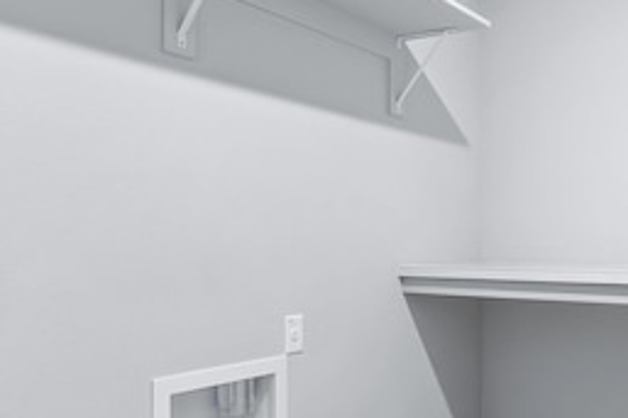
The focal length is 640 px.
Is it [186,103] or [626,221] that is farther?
[626,221]

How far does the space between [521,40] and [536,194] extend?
25.3 inches

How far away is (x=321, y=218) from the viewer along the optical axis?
199cm

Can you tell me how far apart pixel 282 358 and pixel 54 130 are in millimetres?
809

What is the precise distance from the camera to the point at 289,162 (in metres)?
1.91

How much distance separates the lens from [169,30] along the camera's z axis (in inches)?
65.6

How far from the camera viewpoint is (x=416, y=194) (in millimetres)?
2344

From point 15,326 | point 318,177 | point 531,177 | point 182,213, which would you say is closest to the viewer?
point 15,326

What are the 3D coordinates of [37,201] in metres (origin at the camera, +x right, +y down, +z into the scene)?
(-0.53, 0.00, 1.44)

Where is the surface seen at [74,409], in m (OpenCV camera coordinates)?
(-0.49, 0.43, 1.45)

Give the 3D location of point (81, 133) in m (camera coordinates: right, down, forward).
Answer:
(-0.47, -0.15, 1.52)

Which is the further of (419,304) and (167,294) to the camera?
(419,304)

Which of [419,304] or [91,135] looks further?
[419,304]

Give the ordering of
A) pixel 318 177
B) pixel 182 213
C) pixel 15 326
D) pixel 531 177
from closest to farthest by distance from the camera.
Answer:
1. pixel 15 326
2. pixel 182 213
3. pixel 318 177
4. pixel 531 177

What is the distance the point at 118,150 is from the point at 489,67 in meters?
1.70

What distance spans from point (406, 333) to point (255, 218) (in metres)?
0.78

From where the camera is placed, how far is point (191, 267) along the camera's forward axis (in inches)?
65.8

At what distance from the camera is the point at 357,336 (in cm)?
208

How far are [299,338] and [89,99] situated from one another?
827mm

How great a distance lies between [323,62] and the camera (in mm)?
2033

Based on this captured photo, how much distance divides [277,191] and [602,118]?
1308 mm

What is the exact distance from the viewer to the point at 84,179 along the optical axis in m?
1.51

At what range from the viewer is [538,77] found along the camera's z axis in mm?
2531
